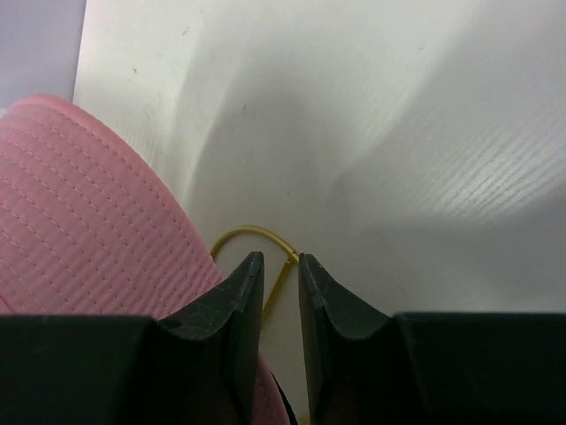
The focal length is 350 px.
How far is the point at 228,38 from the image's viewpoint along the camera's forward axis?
243 millimetres

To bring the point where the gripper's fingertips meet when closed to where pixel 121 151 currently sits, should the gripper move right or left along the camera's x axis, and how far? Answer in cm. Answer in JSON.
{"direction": "left", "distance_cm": 5.6}

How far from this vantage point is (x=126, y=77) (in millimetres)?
376

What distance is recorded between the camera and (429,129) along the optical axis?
0.151m

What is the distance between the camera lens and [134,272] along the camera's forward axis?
124 millimetres

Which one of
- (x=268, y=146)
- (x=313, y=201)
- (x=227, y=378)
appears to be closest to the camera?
(x=227, y=378)

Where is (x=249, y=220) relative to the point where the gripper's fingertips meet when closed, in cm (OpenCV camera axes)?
(-1.9, -1.2, 9.8)

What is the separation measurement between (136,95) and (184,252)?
28.9cm

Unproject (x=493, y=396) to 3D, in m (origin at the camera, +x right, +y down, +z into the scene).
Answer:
(0.017, 0.015, 0.028)

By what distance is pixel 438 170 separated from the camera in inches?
5.89

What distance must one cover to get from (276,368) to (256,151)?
5.89 inches

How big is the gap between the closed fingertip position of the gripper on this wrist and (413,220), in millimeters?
66

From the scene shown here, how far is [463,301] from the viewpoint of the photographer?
0.483 ft

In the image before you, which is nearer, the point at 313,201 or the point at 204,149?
the point at 313,201

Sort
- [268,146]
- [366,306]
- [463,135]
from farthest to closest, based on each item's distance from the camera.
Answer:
[268,146], [463,135], [366,306]

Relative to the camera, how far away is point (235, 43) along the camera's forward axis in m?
0.238

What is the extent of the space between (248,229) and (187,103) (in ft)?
0.414

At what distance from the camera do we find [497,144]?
13.2 centimetres

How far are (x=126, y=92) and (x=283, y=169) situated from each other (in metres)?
0.256

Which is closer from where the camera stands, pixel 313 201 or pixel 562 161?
pixel 562 161

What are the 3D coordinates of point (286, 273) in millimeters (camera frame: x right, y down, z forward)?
(4, 40, 223)

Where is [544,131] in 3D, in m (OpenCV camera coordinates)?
(0.093, -0.028, 0.122)

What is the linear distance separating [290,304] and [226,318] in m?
0.152

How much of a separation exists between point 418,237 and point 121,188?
0.416 feet

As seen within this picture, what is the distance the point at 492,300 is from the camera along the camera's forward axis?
0.139 m

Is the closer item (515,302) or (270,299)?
(515,302)

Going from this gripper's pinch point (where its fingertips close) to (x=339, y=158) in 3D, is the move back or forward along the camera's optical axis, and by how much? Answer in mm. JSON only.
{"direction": "forward", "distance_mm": 37}
